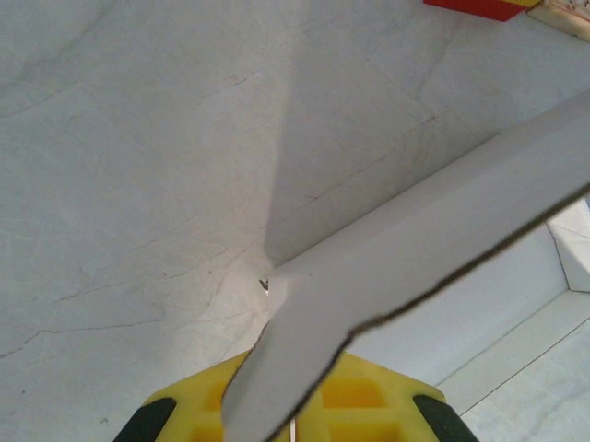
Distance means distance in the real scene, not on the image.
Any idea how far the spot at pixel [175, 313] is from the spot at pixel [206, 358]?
About 3.2cm apart.
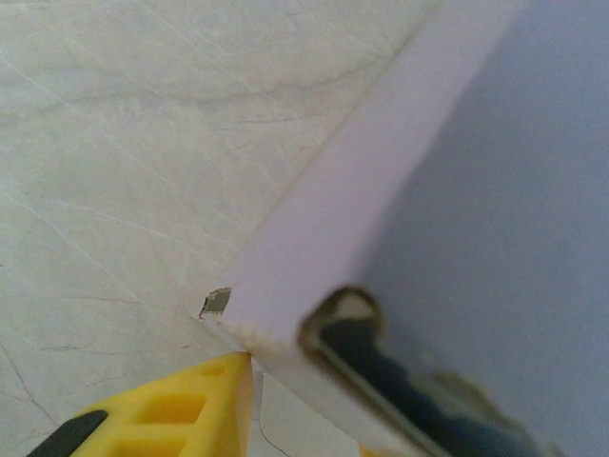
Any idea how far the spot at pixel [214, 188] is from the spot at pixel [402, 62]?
About 12.0cm apart.
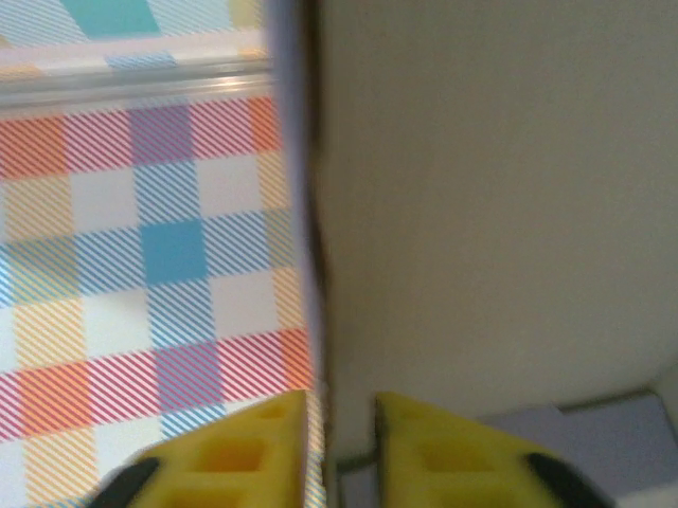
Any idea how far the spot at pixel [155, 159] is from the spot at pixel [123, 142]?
About 5.2cm apart.
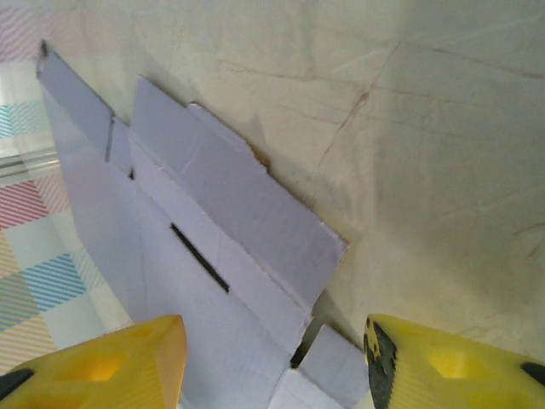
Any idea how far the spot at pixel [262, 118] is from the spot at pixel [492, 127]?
About 6.6cm apart.
